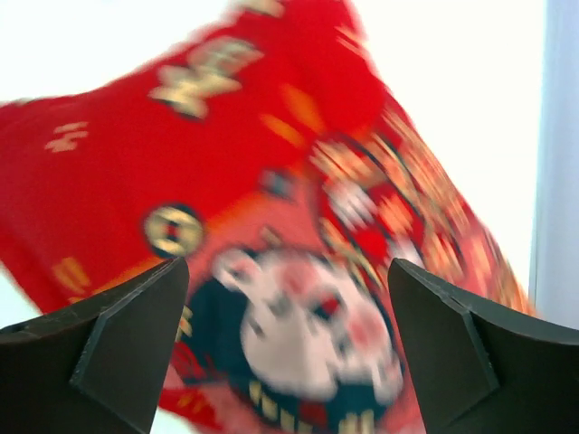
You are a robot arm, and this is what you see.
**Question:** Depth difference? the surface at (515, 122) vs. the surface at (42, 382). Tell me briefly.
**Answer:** 461 mm more distance.

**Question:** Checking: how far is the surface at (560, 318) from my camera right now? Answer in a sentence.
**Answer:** That's 522 mm.

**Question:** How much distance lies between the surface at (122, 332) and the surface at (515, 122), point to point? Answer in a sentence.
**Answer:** That's roughly 604 mm.

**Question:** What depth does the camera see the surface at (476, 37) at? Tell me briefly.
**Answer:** Maybe 495 mm.

